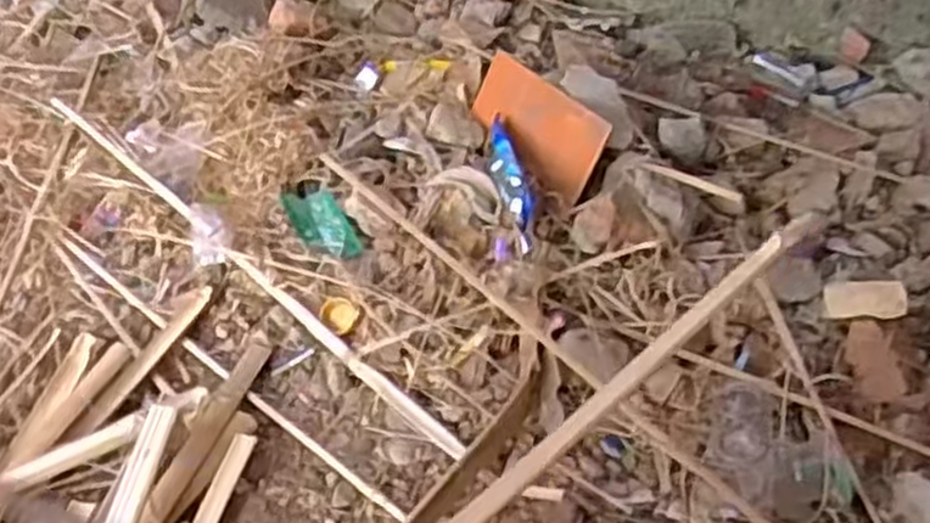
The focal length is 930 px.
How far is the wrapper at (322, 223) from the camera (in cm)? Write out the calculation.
Edges: (281, 195), (361, 253)
Physical size ~ 11.2 cm
Size in the image = sqrt((361 - 281)**2 + (253 - 195)**2) = 99 px
Depth = focal length * physical size / size in the image = 930 * 11.2 / 99 = 105.2 cm
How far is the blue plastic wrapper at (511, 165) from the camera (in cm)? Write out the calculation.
Edges: (490, 126), (530, 226)
Physical size ~ 12.3 cm
Size in the image = sqrt((530 - 490)**2 + (226 - 126)**2) = 108 px
Depth = focal length * physical size / size in the image = 930 * 12.3 / 108 = 105.9 cm
